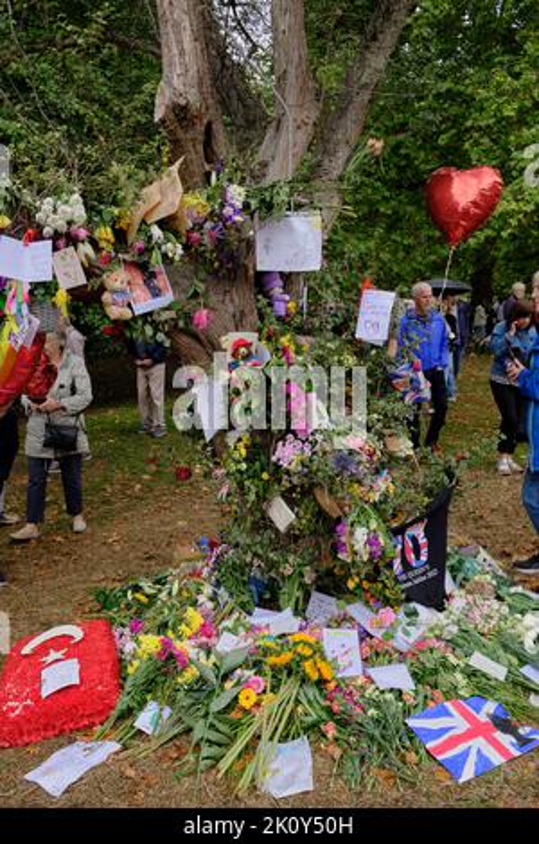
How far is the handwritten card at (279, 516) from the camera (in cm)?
372.7
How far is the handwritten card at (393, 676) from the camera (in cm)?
349.0
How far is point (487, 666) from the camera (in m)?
3.580
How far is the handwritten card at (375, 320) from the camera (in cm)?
381.4
